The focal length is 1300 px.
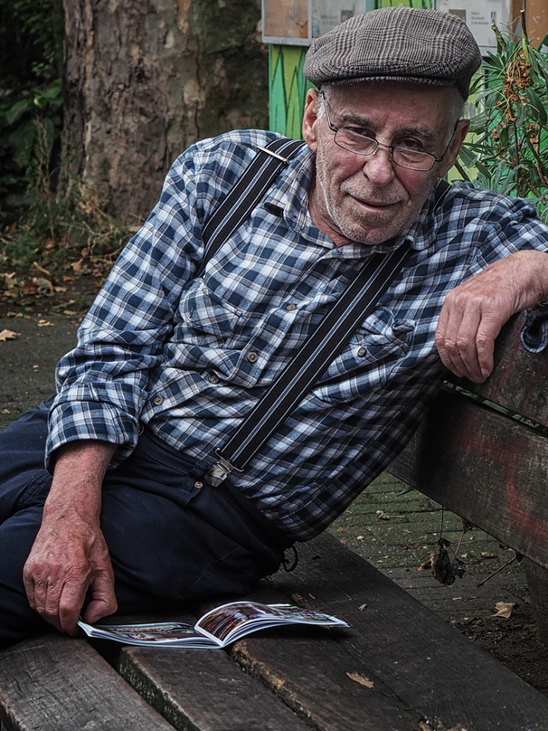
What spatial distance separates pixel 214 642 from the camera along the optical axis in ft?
8.34

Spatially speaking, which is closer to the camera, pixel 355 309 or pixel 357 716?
pixel 357 716

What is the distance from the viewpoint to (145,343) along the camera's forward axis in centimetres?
287

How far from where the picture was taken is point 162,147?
32.3ft

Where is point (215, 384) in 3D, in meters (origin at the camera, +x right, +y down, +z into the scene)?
(-0.13, 0.04, 2.80)

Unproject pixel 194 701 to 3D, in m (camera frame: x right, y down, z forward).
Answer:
(-0.14, 0.57, 2.21)

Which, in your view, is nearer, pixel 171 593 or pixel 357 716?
pixel 357 716

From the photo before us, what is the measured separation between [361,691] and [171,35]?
26.0 feet

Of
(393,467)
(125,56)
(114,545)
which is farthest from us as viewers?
(125,56)

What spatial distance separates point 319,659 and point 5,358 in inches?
201

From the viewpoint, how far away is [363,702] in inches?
90.2

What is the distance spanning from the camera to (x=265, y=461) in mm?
2772

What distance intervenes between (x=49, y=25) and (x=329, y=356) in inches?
482

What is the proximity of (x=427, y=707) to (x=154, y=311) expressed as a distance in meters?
1.08

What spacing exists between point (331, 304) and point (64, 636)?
883mm

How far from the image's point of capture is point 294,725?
84.6 inches

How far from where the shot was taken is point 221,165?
2.95 m

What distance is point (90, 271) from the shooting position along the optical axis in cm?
971

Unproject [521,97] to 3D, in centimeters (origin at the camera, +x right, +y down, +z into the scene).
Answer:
(63, -68, 335)

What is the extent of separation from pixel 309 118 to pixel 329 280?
1.28 feet

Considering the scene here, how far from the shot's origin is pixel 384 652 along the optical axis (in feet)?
8.36

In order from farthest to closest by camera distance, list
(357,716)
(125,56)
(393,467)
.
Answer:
1. (125,56)
2. (393,467)
3. (357,716)

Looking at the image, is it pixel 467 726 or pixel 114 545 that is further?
pixel 114 545
